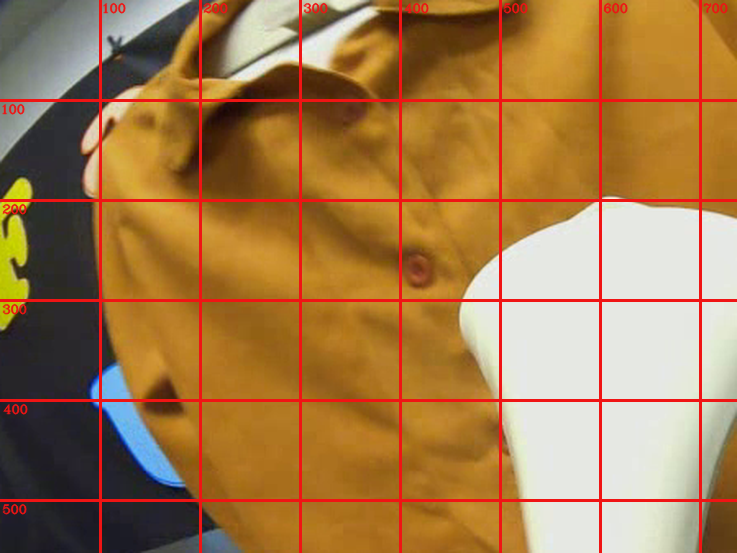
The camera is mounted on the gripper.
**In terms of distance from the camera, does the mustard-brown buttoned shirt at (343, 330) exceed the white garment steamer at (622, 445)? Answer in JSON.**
{"value": true}

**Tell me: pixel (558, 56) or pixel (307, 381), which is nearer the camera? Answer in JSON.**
{"value": "pixel (558, 56)"}

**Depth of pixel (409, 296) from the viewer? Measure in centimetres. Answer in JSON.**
{"value_cm": 25.0}

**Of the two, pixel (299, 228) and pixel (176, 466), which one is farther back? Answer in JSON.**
{"value": "pixel (176, 466)"}

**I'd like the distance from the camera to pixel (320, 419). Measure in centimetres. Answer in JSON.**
{"value_cm": 27.9}

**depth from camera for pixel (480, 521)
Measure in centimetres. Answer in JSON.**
{"value_cm": 24.0}

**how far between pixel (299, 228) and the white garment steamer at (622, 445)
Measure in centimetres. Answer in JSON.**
{"value_cm": 21.0}

